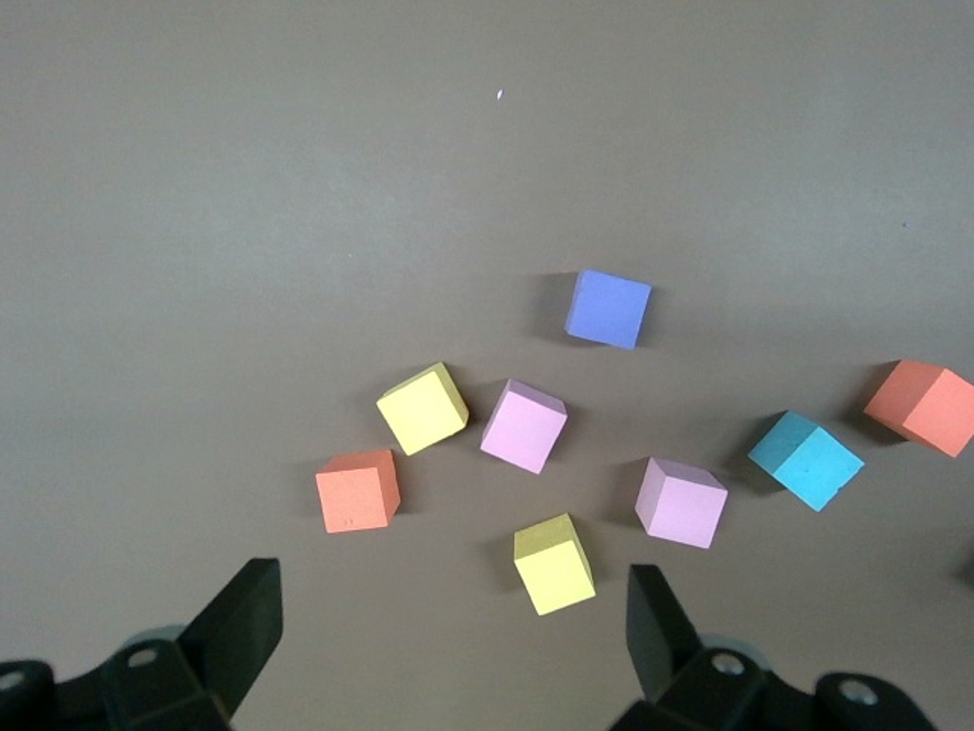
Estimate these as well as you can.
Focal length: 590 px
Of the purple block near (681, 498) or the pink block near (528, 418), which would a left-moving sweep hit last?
The pink block

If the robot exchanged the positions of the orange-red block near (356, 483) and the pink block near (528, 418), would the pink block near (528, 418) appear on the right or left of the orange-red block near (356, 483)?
Left

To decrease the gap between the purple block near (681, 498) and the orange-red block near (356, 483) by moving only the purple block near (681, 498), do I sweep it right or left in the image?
Left

